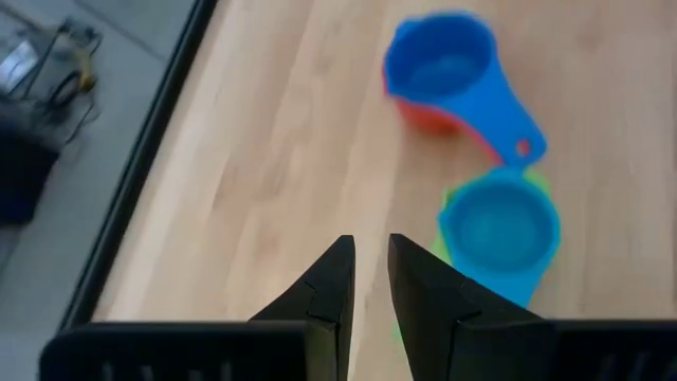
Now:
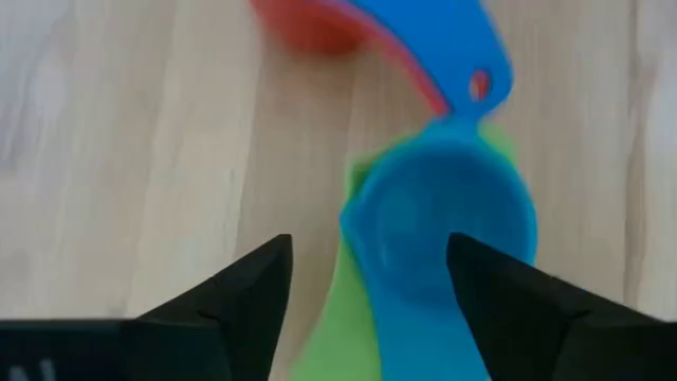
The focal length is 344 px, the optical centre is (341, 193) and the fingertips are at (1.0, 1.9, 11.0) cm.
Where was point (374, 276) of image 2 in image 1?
[458, 251]
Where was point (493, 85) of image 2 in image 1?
[532, 146]
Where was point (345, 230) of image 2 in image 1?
[439, 226]
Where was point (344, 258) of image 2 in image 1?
[440, 242]
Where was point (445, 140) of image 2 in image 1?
[500, 178]
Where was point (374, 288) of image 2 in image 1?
[457, 257]
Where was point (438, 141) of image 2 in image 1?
[496, 179]
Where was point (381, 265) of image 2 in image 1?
[463, 246]
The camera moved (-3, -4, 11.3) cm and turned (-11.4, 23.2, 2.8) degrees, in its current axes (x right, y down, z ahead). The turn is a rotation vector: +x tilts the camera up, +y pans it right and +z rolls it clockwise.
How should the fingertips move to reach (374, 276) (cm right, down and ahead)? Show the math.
In image 1: (458, 251)
Lens distortion: small
Corrected for the turn = (458, 251) rotated by (11.4, -23.2, -2.8) degrees = (314, 178)
Parallax in y = 178 - 276 = -98 px
Pixels from centre = 178 - 193 = -15 px
Depth = (focal length * move down - pixels from centre * move ahead) / parallax = (344 * (-4) - (-15) * 11.3) / (-98) = (-1376 - (-169.5)) / (-98) = -1206.5 / (-98) = 12.3 cm
Right of the camera = (x - centre x) * depth / focal length = (374 - 341) * 12.3 / 344 = 1.2 cm
Down from the camera = (y - centre y) * depth / focal length = (276 - 193) * 12.3 / 344 = 3.0 cm
From the fingertips = (right, down, depth) - fingertips = (1.2, 3.0, 12.3) - (1.0, 1.9, 11.0) = (0.2, 1.1, 1.3) cm
Between the fingers? maybe
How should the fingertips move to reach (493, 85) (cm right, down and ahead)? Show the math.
In image 1: (532, 146)
Lens distortion: small
Corrected for the turn = (532, 146) rotated by (11.4, -23.2, -2.8) degrees = (377, 78)
Parallax in x = 377 - 493 = -116 px
Pixels from centre = 377 - 341 = 36 px
Depth = (focal length * move right - pixels from centre * move ahead) / parallax = (344 * (-3) - 36 * 11.3) / (-116) = (-1032 - 406.8) / (-116) = -1438.8 / (-116) = 12.4 cm
Right of the camera = (x - centre x) * depth / focal length = (493 - 341) * 12.4 / 344 = 5.5 cm
Down from the camera = (y - centre y) * depth / focal length = (85 - 193) * 12.4 / 344 = -3.9 cm
From the fingertips = (right, down, depth) - fingertips = (5.5, -3.9, 12.4) - (1.0, 1.9, 11.0) = (4.5, -5.8, 1.4) cm
Between the fingers? no
